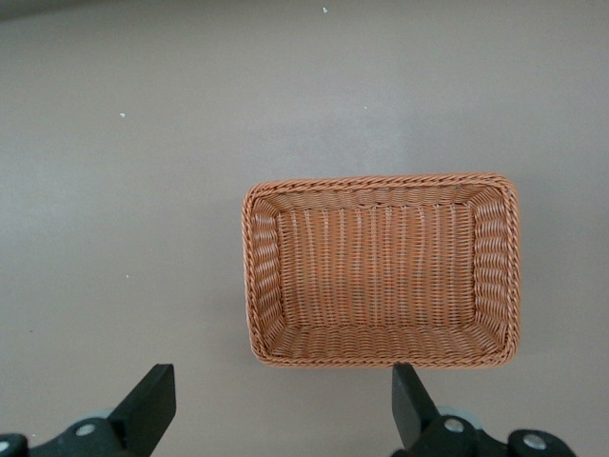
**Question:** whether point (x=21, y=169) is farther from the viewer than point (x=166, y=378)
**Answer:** yes

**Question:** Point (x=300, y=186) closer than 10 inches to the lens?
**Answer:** no

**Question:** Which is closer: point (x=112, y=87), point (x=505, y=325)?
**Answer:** point (x=505, y=325)

